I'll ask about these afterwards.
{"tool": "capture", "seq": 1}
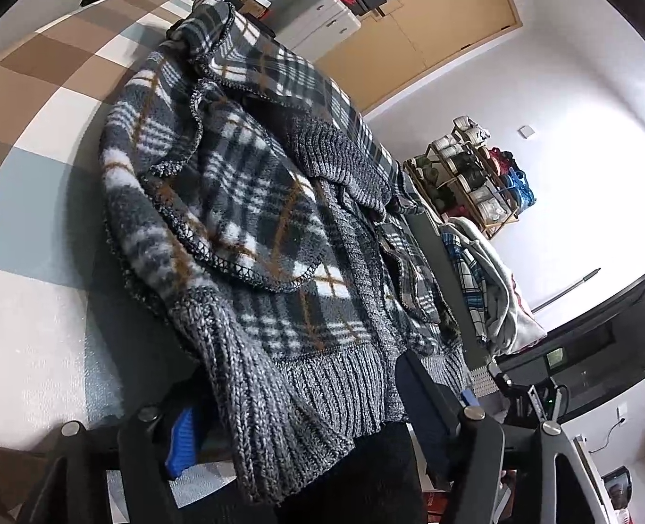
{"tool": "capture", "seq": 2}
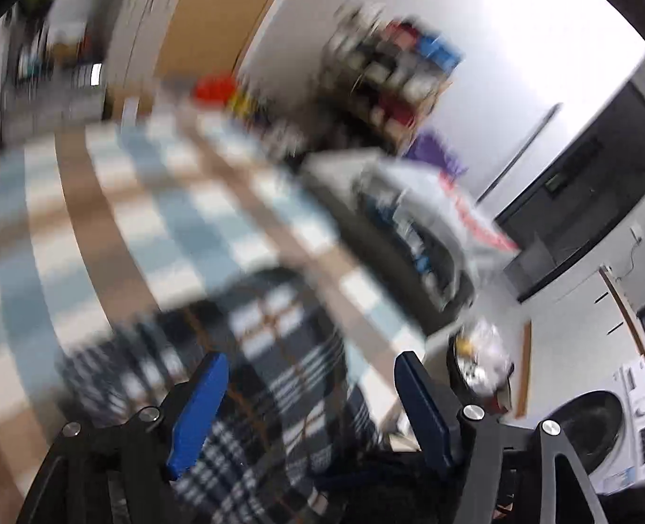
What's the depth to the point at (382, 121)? 47.6 inches
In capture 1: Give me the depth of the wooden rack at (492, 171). 48.7 inches
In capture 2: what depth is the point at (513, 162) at 43.4 inches
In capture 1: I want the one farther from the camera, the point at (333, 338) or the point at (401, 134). The point at (401, 134)
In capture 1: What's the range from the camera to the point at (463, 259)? 19.6 inches
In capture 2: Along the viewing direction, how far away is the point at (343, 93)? 49.4 inches
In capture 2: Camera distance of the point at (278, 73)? 62.8 inches
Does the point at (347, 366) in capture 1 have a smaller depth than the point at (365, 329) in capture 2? Yes
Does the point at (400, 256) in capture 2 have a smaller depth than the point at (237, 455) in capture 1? No
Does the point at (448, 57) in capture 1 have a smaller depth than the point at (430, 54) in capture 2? No
